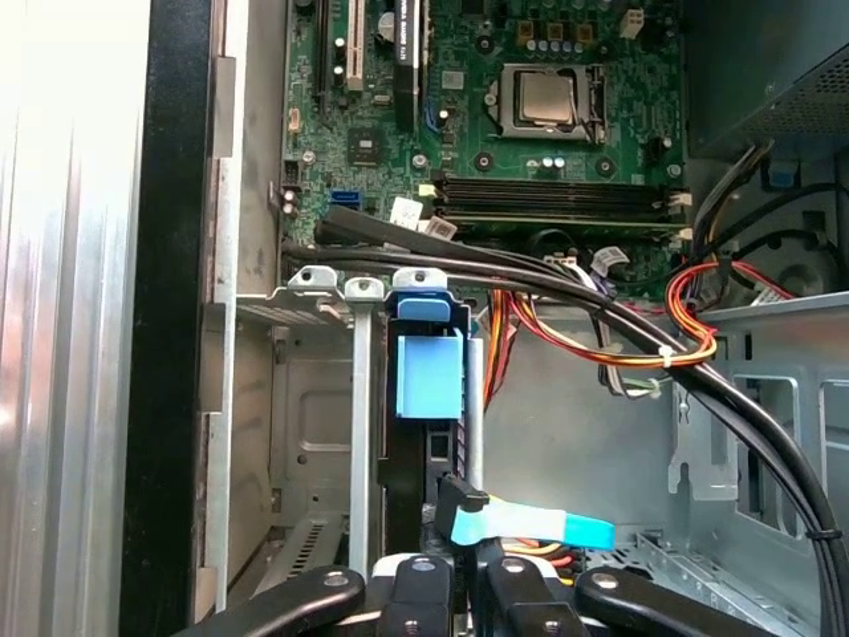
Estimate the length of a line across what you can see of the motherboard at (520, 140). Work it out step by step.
Actual size ≈ 25.0 cm
Endpoints: (284, 140), (682, 140)
Size in pixels = 682 − 284 = 398 px
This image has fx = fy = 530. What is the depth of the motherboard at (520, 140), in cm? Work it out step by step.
Distance from the camera = focal length × actual size / size in pixels = 530 × 25.0 / 398 = 33.3 cm
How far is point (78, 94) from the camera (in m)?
0.337
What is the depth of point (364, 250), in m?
0.251
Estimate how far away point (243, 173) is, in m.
0.254
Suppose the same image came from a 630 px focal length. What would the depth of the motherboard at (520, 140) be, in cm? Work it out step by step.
Distance from the camera = focal length × actual size / size in pixels = 630 × 25.0 / 398 = 39.6 cm
